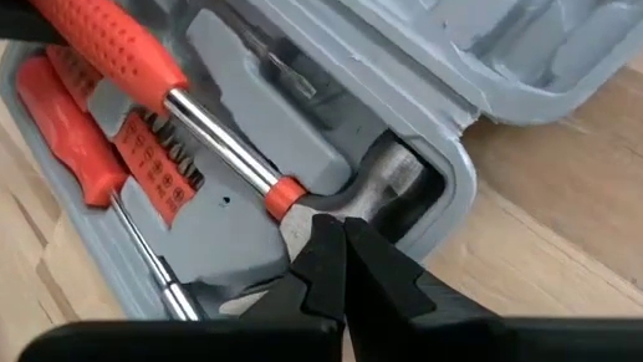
If the hand keeps moving straight where it points, how far until the fingertips are level with the raised lid?
Answer:
Approx. 8 millimetres
In the end effector frame, what up/down move lines me up with the raised lid?
Answer:
55 millimetres up
I need to know whether the red collar is less than 9 millimetres from the hand's fingertips. Yes or no?
Answer:
No
What planar move lines the claw up with the steel shaft, no forward motion?
Answer:
37 millimetres left / 21 millimetres up
Which side of the fingers is the raised lid on, and how far over?
Answer:
43 millimetres right
How much more must the gripper move forward for its fingers to be level with the steel shaft?
Answer:
Approx. 20 millimetres
